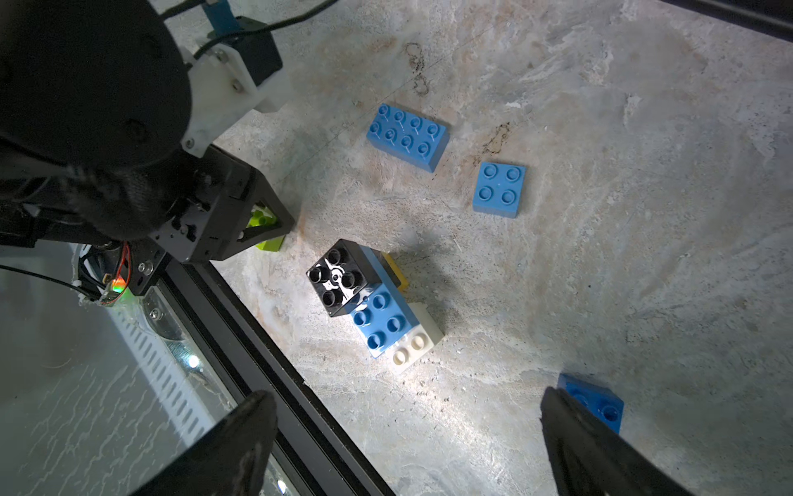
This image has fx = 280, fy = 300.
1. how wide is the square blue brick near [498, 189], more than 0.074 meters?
no
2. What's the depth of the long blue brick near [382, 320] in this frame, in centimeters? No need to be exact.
I'd say 17 centimeters.
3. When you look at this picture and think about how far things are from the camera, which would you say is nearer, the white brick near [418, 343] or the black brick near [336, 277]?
The black brick, it seems.
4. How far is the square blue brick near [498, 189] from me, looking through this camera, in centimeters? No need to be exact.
Its depth is about 20 centimeters.
